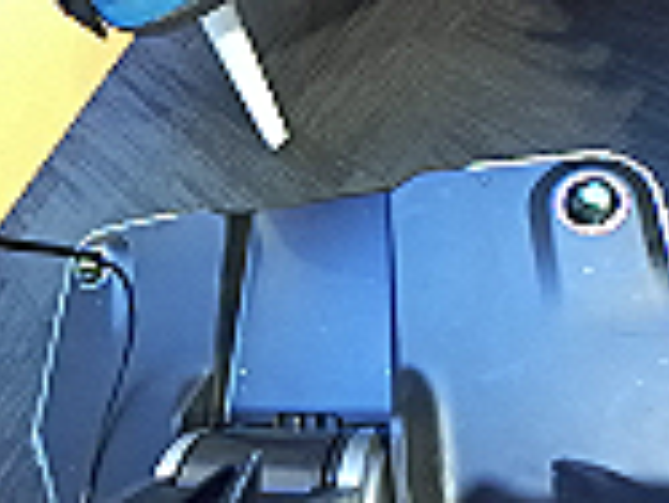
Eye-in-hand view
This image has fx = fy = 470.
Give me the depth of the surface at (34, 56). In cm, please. It's 112.7cm away.
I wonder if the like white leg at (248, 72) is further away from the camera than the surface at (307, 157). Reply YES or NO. NO
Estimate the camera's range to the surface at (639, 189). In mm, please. Roughly 404mm.
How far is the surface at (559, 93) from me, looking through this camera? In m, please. It's about 0.728m away.
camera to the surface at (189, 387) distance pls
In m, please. It's about 0.482m away.
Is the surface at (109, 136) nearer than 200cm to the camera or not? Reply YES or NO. YES
